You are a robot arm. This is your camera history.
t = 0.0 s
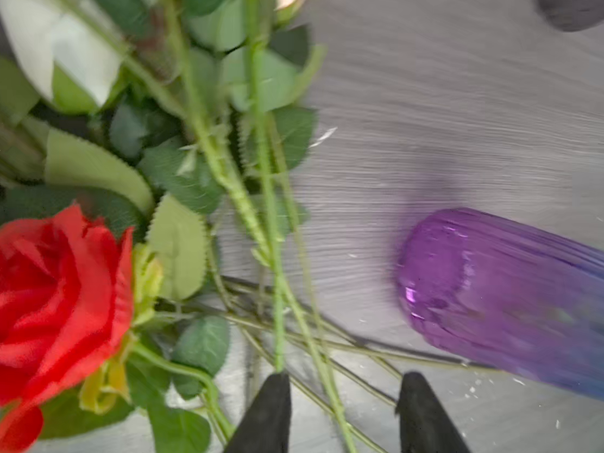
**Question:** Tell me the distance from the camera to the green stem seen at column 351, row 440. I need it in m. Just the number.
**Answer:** 0.292

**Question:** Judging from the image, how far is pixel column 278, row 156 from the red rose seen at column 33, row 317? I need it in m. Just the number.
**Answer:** 0.129

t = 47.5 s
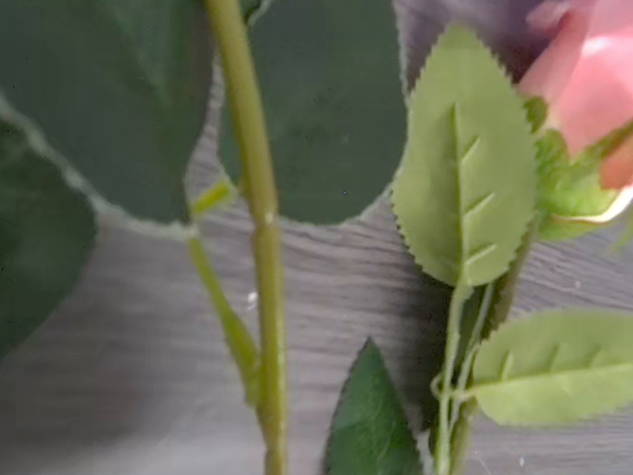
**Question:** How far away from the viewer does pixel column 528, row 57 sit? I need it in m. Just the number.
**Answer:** 0.172

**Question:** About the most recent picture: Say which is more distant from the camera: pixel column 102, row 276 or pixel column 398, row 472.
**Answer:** pixel column 398, row 472

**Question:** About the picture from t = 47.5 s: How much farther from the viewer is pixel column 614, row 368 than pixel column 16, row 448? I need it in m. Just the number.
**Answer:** 0.037

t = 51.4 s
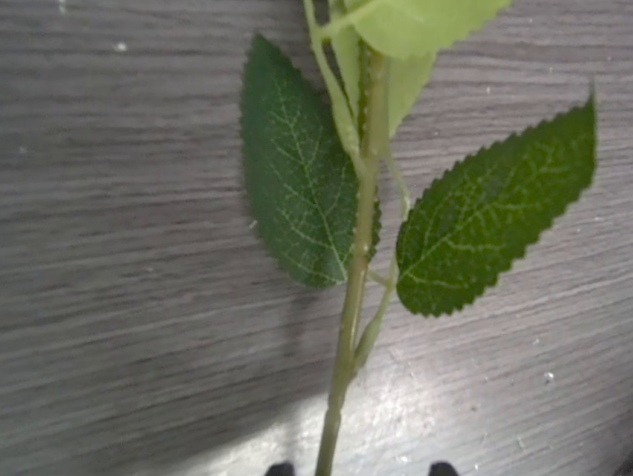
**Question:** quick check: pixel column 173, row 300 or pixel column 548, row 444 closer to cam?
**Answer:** pixel column 173, row 300

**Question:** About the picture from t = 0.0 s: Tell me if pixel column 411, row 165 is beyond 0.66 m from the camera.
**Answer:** no

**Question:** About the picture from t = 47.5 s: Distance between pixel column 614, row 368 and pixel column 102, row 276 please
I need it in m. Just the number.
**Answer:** 0.115

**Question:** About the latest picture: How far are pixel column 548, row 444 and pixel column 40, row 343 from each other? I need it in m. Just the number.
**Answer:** 0.163

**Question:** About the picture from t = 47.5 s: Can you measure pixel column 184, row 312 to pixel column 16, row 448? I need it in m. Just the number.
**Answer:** 0.040

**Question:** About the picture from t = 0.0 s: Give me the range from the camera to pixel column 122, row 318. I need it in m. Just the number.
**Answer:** 0.156

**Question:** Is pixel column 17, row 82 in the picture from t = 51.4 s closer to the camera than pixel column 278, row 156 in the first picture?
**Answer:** yes

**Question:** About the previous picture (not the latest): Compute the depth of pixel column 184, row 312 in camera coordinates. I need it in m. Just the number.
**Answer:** 0.111

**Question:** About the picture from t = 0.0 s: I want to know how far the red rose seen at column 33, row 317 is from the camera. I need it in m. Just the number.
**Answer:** 0.128

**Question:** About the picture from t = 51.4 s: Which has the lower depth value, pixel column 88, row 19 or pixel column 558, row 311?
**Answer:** pixel column 88, row 19

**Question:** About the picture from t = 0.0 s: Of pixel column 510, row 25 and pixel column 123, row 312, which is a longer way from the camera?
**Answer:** pixel column 510, row 25

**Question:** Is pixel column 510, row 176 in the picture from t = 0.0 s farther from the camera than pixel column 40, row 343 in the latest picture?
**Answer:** yes

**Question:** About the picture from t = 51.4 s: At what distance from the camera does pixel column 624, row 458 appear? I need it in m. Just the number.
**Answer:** 0.155

